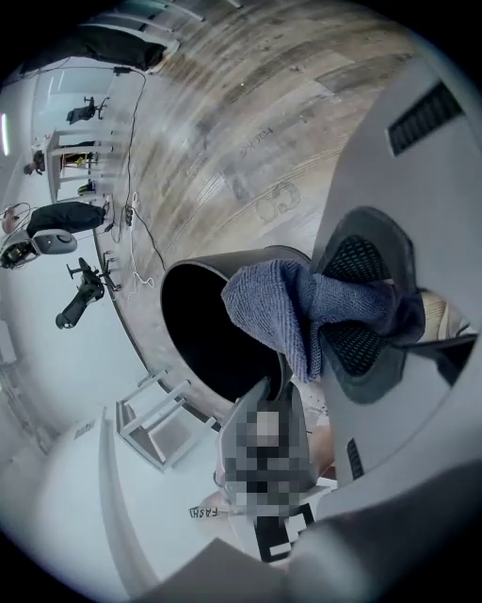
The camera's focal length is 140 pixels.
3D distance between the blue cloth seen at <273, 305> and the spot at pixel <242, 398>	12.8 centimetres
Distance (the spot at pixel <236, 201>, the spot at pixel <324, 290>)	37.1 centimetres
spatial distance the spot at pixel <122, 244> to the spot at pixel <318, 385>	168.9 centimetres
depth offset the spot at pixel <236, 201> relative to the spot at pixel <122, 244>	-72.3 centimetres
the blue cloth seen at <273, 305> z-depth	7.5 centimetres
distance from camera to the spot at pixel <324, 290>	8.1 centimetres
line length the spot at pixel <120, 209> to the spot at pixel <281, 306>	156.6 centimetres
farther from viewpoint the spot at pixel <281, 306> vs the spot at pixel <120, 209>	the spot at pixel <120, 209>
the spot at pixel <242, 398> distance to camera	14.5 centimetres
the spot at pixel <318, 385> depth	33.9 centimetres
